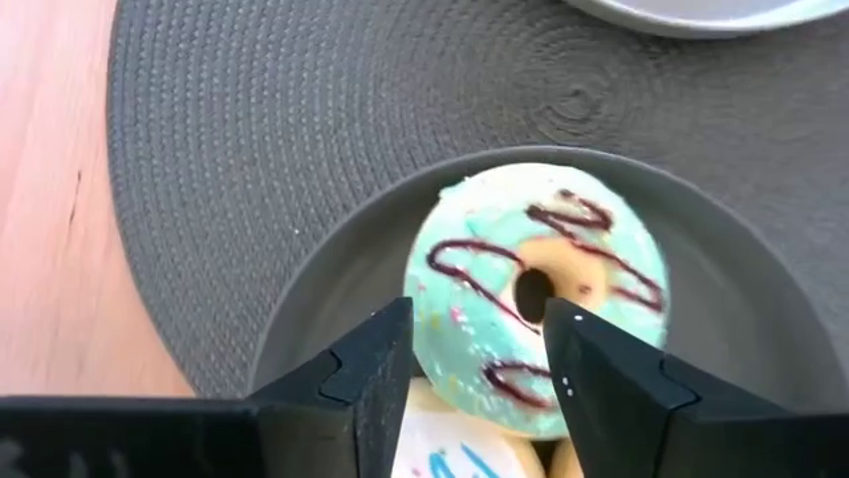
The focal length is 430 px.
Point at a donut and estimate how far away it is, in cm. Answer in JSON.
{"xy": [532, 237], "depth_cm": 12.7}
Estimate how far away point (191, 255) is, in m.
0.169
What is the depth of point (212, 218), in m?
0.170
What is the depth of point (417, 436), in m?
0.127
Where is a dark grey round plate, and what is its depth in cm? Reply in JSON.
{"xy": [747, 331], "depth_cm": 15.7}
